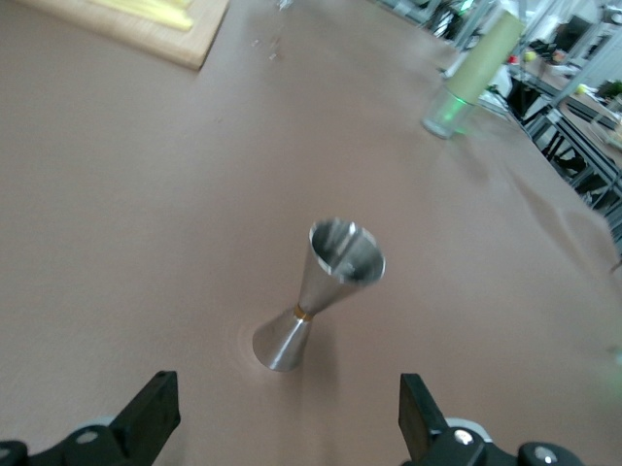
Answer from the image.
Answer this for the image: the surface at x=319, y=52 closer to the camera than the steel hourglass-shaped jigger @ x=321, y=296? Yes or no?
no
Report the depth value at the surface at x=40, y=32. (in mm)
About 421 mm from the camera.
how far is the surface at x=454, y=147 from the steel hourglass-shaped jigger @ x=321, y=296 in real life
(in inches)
approx 25.7 in
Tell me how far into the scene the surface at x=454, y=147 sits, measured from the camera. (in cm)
The camera is 77.0 cm from the surface at x=454, y=147.
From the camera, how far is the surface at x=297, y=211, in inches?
It's about 16.0 in away.
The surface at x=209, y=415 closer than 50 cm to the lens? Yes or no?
yes
